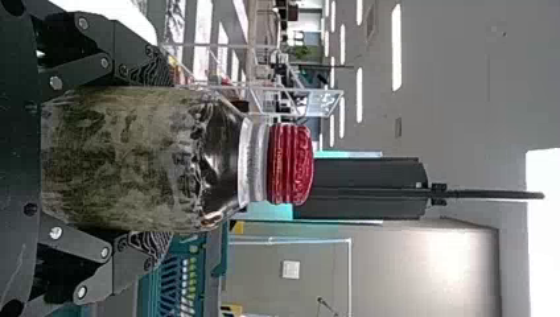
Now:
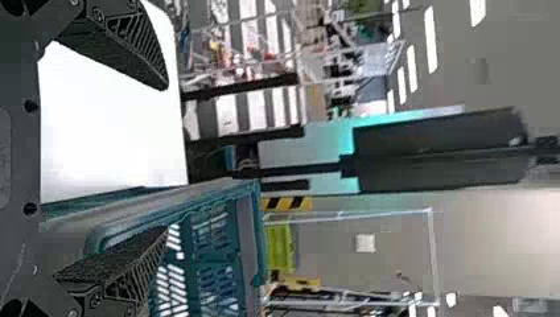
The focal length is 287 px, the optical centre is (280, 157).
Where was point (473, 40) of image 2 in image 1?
[392, 103]
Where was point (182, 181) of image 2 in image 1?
hidden
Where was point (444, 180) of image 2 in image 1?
[364, 212]
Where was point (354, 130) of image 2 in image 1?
hidden
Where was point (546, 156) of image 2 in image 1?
[438, 199]
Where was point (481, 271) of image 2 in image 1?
[386, 298]
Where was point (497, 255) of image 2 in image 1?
[399, 284]
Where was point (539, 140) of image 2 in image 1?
[434, 186]
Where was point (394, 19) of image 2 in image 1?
[331, 71]
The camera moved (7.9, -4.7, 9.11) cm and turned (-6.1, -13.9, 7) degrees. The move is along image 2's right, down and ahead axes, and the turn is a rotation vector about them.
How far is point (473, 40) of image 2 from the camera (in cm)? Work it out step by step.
In image 1: (392, 103)
Lens distortion: small
Corrected for the turn = (392, 103) rotated by (6.1, 13.9, -7) degrees = (477, 40)
Shift in x = 477 - 473 = 4 px, too small to triangulate
Depth by eye ≈ 368.7 cm
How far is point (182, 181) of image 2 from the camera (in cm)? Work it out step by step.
In image 1: hidden, so can't triangulate
Depth by eye ≈ 68.6 cm
